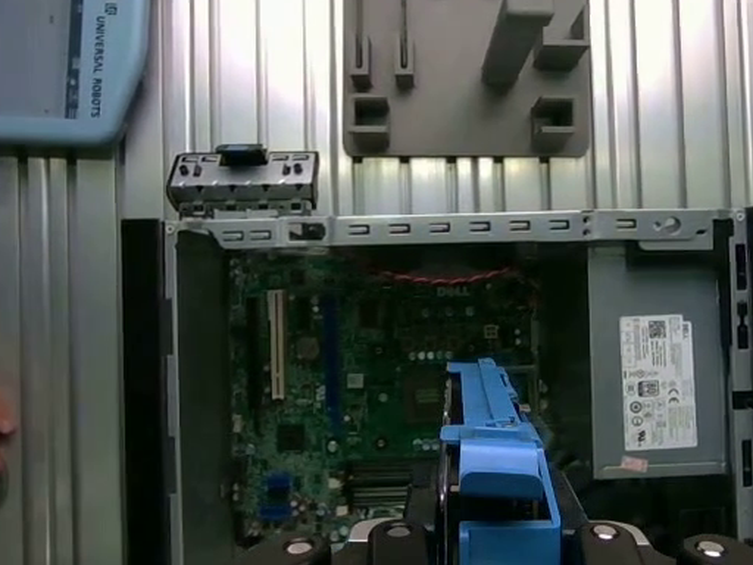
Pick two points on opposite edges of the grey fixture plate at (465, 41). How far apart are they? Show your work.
True span ≈ 19.9 cm
Edges: (344, 33), (589, 33)
Span in pixels = 589 - 344 = 245 px
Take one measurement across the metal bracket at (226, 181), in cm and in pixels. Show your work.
True span ≈ 9.0 cm
Edges: (168, 181), (316, 181)
Span in pixels = 316 - 168 = 148 px
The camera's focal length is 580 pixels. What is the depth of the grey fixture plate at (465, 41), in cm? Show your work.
Distance from the camera = focal length × true span / span in pixels = 580 × 19.9 / 245 = 47.1 cm
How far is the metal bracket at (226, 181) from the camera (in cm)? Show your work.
Distance from the camera = focal length × true span / span in pixels = 580 × 9.0 / 148 = 35.3 cm
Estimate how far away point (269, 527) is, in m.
0.460
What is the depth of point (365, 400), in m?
0.467
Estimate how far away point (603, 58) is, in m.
0.503
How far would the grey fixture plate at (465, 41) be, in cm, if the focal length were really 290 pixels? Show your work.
Distance from the camera = focal length × true span / span in pixels = 290 × 19.9 / 245 = 23.6 cm
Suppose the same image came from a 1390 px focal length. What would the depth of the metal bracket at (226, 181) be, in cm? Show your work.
Distance from the camera = focal length × true span / span in pixels = 1390 × 9.0 / 148 = 84.5 cm
